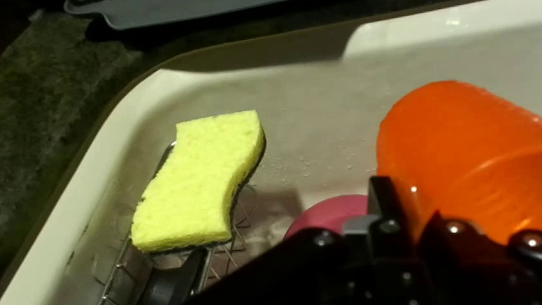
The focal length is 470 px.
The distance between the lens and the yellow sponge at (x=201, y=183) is 33.1 cm.
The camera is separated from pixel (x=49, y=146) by 32.3 cm.
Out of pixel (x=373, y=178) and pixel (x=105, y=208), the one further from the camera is pixel (x=105, y=208).
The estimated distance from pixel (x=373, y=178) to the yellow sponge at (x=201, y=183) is 18.8 cm.
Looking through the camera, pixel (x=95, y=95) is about 36.7 cm away.
